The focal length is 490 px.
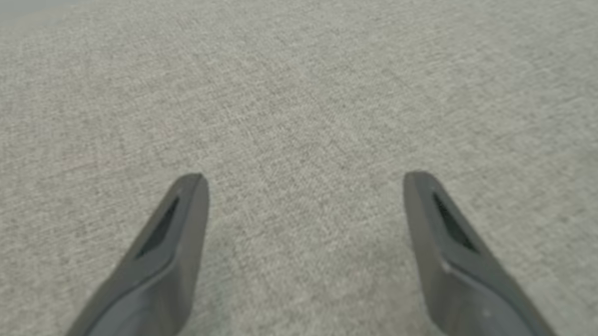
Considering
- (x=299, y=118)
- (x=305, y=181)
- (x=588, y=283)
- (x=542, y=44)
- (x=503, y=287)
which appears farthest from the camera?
(x=542, y=44)

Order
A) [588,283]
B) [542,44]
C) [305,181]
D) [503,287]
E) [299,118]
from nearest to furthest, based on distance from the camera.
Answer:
[503,287] < [588,283] < [305,181] < [299,118] < [542,44]

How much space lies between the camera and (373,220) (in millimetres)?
123

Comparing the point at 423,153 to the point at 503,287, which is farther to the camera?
the point at 423,153

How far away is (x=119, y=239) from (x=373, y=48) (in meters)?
0.113

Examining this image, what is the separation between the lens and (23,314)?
112mm

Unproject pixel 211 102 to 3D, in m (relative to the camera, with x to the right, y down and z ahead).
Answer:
(-0.029, -0.022, 0.166)

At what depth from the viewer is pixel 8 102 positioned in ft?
0.592

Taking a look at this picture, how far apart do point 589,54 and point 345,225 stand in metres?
0.120

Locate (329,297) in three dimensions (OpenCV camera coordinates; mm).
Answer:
(7, 29, 109)

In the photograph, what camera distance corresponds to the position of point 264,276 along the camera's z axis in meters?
0.114

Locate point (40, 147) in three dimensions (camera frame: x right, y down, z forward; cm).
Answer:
(-8.1, -0.6, 15.7)

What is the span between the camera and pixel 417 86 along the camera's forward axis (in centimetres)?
16.4

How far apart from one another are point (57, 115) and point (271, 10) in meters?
0.099

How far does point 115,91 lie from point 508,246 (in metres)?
0.139

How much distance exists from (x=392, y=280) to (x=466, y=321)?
1.46 inches

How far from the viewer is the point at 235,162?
0.142m

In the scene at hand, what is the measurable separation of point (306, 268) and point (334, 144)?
0.043m

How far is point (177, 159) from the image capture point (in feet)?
0.479

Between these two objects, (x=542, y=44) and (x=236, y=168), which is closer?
(x=236, y=168)

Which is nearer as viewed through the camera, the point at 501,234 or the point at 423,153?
the point at 501,234

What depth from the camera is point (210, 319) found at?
4.22 inches

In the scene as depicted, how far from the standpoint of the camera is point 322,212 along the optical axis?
0.413 feet
